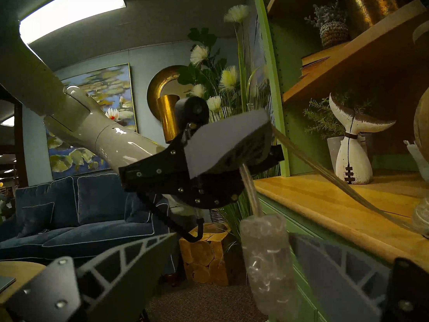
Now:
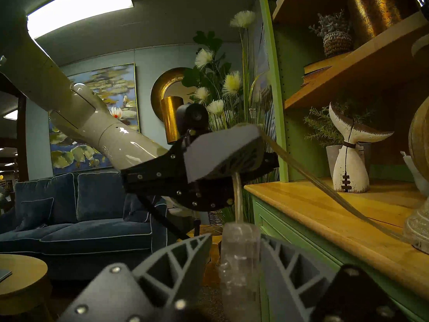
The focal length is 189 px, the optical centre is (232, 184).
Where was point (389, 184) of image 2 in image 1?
[392, 174]
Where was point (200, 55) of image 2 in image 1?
[195, 52]
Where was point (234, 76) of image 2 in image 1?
[230, 71]
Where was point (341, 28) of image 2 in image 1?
[338, 18]
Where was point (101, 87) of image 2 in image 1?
[96, 89]
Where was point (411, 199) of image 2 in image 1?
[417, 189]
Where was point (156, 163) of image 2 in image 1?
[155, 159]
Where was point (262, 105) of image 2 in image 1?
[260, 100]
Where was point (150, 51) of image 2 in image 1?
[145, 50]
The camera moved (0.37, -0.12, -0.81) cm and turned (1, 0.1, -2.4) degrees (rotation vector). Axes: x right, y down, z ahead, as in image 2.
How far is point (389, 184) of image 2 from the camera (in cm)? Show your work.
Match in image 1: (392, 174)
Lens distortion: too large to triangulate
Depth ≈ 48.7 cm
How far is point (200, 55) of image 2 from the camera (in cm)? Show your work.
Match in image 1: (195, 52)
Lens distortion: too large to triangulate
Depth ≈ 113.8 cm
